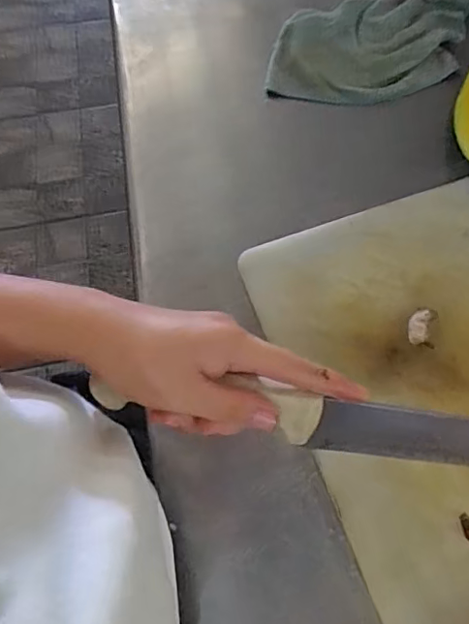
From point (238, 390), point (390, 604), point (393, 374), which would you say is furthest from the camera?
point (393, 374)

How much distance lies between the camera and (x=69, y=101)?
158.7 cm

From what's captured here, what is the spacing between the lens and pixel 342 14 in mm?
519

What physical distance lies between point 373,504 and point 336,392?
10.7cm

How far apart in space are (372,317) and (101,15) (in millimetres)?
1575

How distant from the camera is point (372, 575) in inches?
13.65

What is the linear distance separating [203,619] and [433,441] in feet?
0.586

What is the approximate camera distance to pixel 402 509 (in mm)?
357

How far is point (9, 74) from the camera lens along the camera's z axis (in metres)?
1.673

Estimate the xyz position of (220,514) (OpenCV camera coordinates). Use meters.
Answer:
(-0.008, 0.132, 0.374)

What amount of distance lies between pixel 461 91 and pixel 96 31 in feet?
4.756

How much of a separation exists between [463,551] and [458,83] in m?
0.411

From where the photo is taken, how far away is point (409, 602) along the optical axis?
33.7 cm

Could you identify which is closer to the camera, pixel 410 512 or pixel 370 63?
pixel 410 512

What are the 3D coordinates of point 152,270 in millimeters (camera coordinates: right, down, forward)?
(-69, -36, 465)

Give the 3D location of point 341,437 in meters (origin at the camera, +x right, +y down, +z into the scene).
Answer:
(0.063, 0.073, 0.321)

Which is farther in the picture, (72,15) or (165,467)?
(72,15)

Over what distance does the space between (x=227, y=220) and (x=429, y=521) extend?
26.9 centimetres

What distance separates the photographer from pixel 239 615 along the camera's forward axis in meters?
0.351

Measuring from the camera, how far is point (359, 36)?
503 millimetres

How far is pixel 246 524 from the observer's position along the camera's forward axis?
0.369m

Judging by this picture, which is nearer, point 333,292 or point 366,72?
point 333,292

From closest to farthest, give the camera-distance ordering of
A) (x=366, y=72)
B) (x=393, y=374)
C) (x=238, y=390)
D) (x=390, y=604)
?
1. (x=238, y=390)
2. (x=390, y=604)
3. (x=393, y=374)
4. (x=366, y=72)
